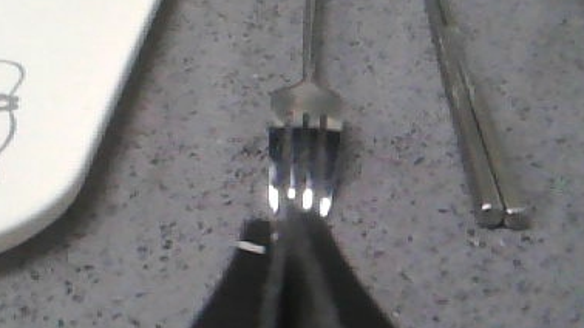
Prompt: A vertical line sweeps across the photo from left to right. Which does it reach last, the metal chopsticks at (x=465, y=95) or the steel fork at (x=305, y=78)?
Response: the metal chopsticks

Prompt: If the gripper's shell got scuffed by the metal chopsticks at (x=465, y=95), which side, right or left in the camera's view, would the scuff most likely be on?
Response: right

